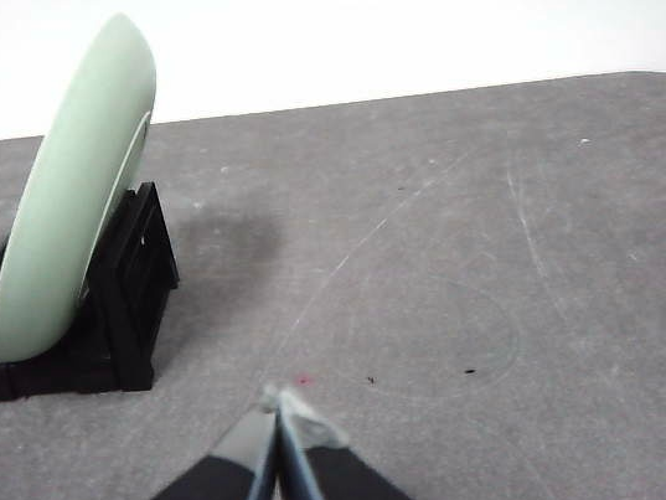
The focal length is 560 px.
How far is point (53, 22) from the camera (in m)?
0.683
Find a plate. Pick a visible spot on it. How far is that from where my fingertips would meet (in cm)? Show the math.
Where the fingertips would meet: at (278, 403), depth ≈ 13.4 cm
Plate: at (91, 149), depth ≈ 23.4 cm
Forward = object depth − fingertip depth = 23.4 − 13.4 = 10.0 cm
Right of the fingertips ≈ -7.8 cm
Down from the fingertips ≈ -8.7 cm
Distance = √(forward² + right² + down²) = √(10.0² + (-7.8)² + (-8.7)²) = 15.4 cm
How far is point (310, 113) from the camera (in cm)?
70.8
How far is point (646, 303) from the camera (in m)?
0.327
